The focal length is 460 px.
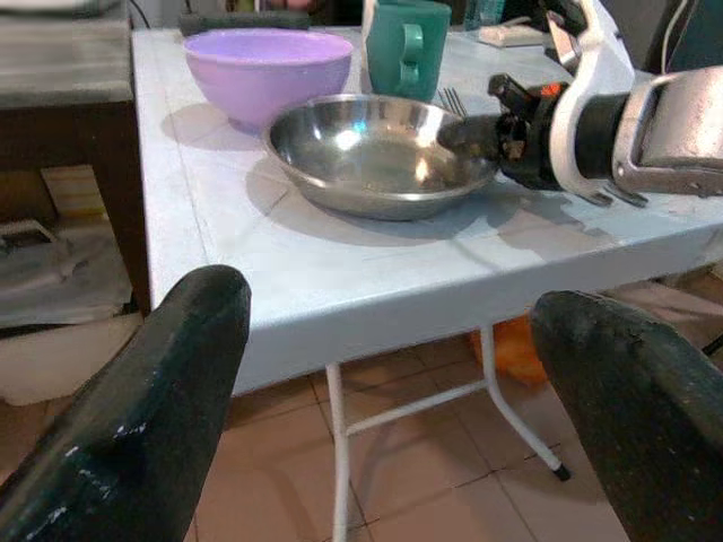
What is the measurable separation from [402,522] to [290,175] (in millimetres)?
736

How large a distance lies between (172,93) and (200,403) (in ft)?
1.549

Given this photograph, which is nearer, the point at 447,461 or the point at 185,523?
the point at 185,523

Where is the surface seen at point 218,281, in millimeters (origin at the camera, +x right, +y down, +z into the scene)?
(-30, 3, 92)

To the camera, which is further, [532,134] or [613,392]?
[532,134]

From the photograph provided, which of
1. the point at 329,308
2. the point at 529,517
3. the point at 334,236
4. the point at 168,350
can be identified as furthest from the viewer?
the point at 529,517

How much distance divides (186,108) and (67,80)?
168mm

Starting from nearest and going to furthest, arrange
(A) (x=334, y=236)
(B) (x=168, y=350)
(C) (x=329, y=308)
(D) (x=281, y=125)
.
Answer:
(B) (x=168, y=350)
(C) (x=329, y=308)
(A) (x=334, y=236)
(D) (x=281, y=125)

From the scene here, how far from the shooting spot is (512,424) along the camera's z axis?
35.07 inches

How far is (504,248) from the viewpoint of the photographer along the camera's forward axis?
270mm

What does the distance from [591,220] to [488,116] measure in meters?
0.099

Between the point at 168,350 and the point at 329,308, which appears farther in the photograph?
the point at 329,308

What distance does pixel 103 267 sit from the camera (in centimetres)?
90.2

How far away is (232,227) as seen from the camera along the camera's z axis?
0.268 meters

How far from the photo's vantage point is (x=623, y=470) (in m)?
0.072

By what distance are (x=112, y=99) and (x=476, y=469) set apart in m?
0.845

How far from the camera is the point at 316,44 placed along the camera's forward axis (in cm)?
43.3

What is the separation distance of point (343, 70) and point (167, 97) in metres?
0.201

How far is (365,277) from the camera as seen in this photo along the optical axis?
0.237m

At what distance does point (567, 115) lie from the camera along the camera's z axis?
0.255 m

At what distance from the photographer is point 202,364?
74mm

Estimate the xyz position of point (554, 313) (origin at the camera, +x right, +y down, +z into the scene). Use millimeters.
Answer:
(39, 9, 95)

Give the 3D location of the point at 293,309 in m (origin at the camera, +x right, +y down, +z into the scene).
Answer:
(-0.035, 0.019, 0.218)
